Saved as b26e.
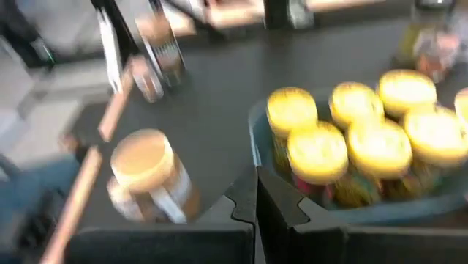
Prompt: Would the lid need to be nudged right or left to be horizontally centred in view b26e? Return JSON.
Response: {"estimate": "left"}

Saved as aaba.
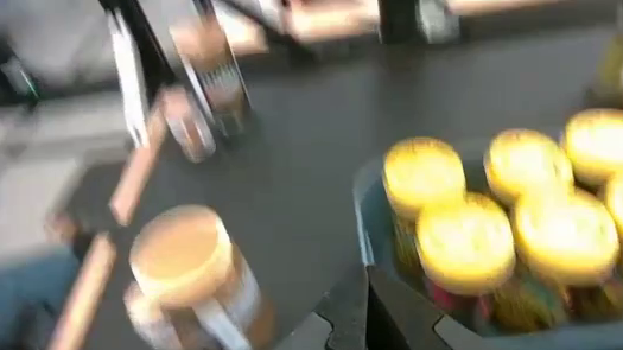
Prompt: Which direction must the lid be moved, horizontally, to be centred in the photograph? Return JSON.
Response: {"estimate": "left"}

